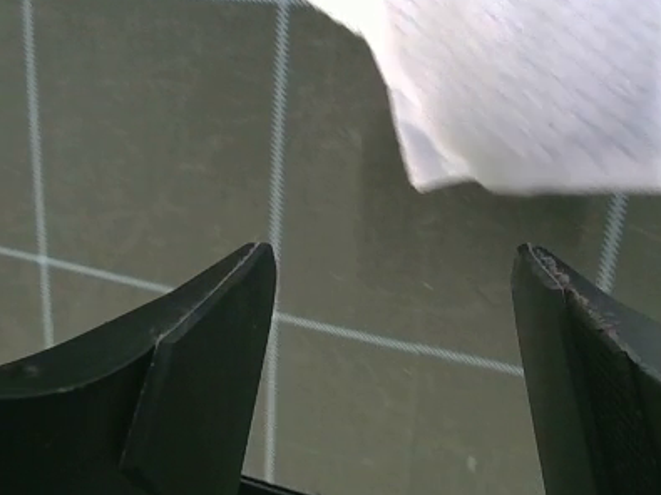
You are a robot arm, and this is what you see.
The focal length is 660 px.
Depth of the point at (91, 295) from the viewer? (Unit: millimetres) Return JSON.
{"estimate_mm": 274}
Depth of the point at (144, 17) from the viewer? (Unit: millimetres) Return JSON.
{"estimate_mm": 224}
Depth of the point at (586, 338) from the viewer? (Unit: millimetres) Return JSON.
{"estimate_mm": 95}
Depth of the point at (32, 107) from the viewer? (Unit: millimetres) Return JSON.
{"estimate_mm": 257}
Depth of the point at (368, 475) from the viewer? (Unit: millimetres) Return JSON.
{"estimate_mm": 244}
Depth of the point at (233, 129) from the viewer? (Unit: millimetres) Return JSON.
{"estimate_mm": 223}
